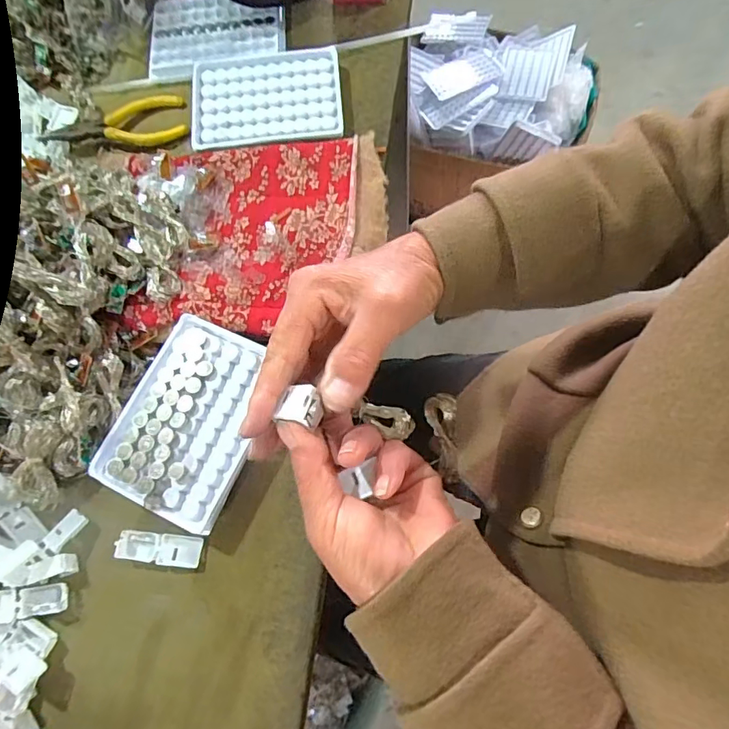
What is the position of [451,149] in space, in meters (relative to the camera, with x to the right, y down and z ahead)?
(0.162, -0.397, 0.893)

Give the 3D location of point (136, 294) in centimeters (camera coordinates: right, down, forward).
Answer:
(-16.8, -5.1, 36.0)

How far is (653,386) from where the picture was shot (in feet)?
0.72

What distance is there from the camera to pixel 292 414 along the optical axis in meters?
0.25

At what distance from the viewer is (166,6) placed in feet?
1.51

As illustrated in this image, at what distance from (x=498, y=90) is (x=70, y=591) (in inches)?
36.98

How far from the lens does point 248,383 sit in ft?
1.11

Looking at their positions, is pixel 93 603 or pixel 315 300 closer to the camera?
pixel 315 300

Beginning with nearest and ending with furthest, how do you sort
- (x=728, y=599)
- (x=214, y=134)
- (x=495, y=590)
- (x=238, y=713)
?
(x=728, y=599) → (x=495, y=590) → (x=238, y=713) → (x=214, y=134)

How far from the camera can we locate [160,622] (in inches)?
12.34

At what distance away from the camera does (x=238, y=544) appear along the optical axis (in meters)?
0.33

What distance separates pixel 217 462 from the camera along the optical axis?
32.4cm

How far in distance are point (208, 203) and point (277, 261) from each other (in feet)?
0.27

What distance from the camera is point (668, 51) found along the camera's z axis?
1.26 meters

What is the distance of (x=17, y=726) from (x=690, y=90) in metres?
1.66

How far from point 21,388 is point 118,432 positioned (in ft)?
0.22

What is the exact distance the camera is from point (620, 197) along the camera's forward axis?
0.28 m

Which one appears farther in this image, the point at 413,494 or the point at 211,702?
the point at 211,702

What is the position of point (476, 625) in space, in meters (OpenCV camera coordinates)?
(0.052, 0.120, 0.219)

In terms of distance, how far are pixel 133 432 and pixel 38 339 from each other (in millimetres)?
91

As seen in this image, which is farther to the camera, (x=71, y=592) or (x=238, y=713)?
(x=71, y=592)

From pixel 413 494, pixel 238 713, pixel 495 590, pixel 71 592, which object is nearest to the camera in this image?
pixel 495 590

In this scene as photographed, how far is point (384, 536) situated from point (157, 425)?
0.596 feet
